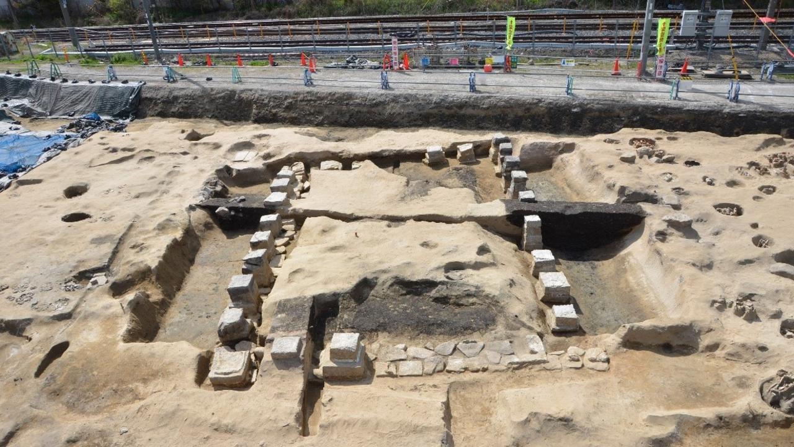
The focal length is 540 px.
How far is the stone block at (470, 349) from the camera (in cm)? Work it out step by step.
Endpoints: (456, 347), (483, 348)
Physical size ≈ 34.8 cm
Apparent size = sqrt((483 - 456)^2 + (348 - 347)^2) = 27 px
Distance from the camera = focal length * physical size / apparent size = 540 * 34.8 / 27 = 696.0 cm
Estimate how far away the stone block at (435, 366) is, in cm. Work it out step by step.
Endpoints: (423, 365), (445, 365)
Physical size ≈ 26.5 cm
Apparent size = 445 - 423 = 22 px
Distance from the camera = focal length * physical size / apparent size = 540 * 26.5 / 22 = 650.5 cm
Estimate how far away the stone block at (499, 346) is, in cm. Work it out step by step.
Endpoints: (485, 348), (512, 345)
Physical size ≈ 34.6 cm
Apparent size = sqrt((512 - 485)^2 + (348 - 345)^2) = 27 px
Distance from the camera = focal length * physical size / apparent size = 540 * 34.6 / 27 = 692.0 cm
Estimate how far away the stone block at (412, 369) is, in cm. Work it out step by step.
Endpoints: (397, 368), (423, 367)
Physical size ≈ 31.6 cm
Apparent size = sqrt((423 - 397)^2 + (368 - 367)^2) = 26 px
Distance from the camera = focal length * physical size / apparent size = 540 * 31.6 / 26 = 656.3 cm
